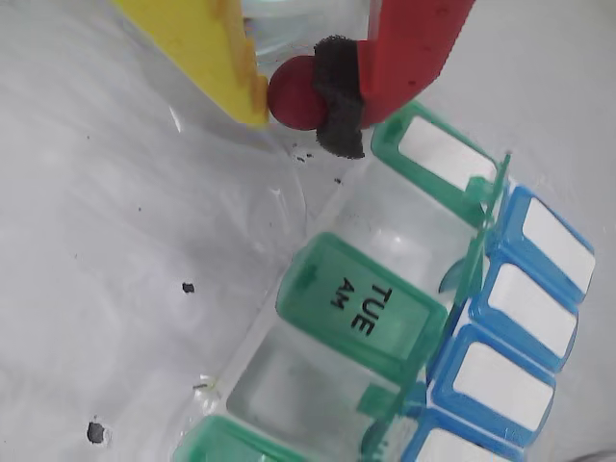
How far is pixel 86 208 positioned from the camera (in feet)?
0.426

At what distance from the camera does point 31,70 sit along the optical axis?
0.129m

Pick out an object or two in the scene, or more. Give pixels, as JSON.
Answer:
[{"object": "green TUE AM lid", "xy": [361, 308]}, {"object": "pill box", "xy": [385, 319]}]

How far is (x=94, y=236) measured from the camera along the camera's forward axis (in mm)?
129
